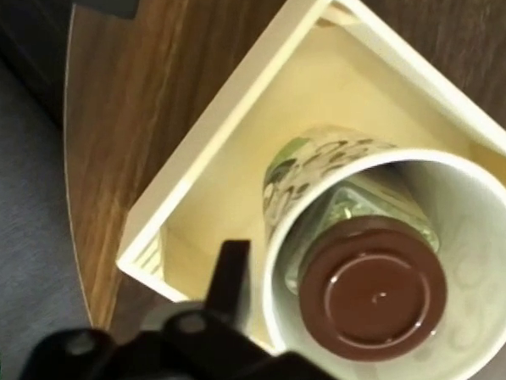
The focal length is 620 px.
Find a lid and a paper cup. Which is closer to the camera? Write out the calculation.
Lid: pixel (373, 284), depth ≈ 18.2 cm
Paper cup: pixel (463, 199), depth ≈ 22.4 cm
Compare the depths: 18.2 < 22.4
Closer: lid
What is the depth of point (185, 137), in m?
0.285
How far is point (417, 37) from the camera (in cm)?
29.4
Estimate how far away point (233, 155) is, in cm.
29.2
